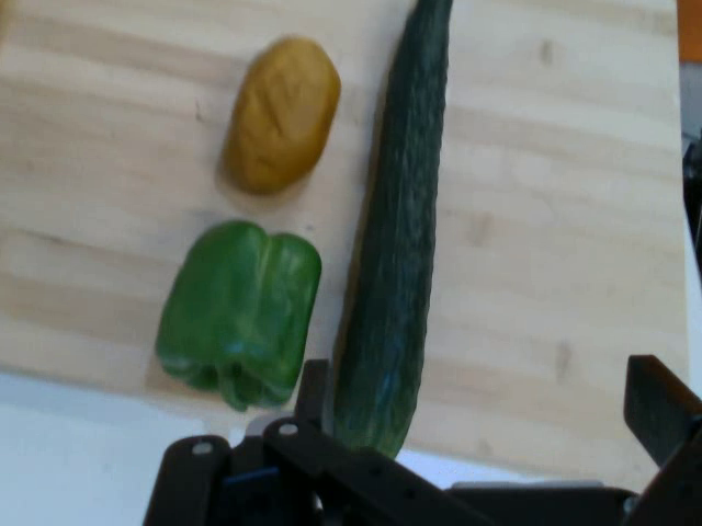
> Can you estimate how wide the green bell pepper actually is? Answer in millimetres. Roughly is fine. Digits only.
64
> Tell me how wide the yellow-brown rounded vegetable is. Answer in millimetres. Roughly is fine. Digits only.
51
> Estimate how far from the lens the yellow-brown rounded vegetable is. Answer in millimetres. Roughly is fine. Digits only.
348
